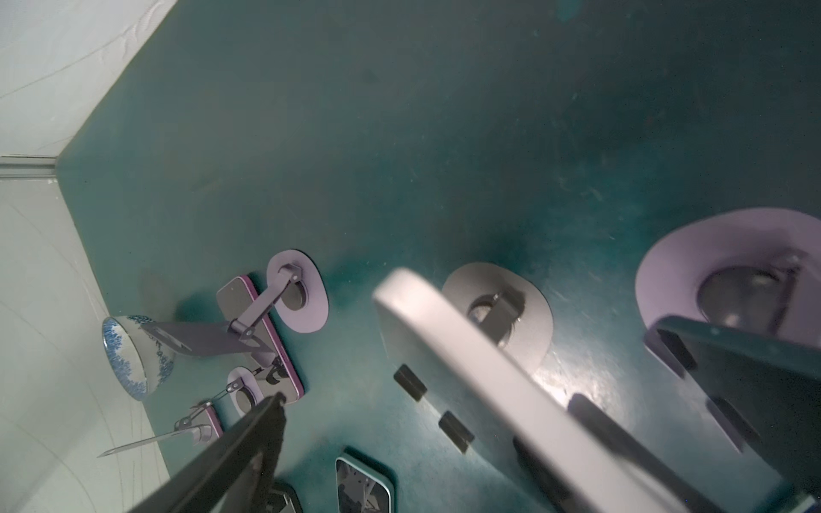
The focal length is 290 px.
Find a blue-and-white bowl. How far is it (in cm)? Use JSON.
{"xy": [141, 360], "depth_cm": 38.8}
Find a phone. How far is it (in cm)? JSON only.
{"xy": [366, 492], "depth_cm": 30.7}
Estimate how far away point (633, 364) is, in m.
0.175
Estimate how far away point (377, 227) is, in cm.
24.3
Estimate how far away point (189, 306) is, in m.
0.419
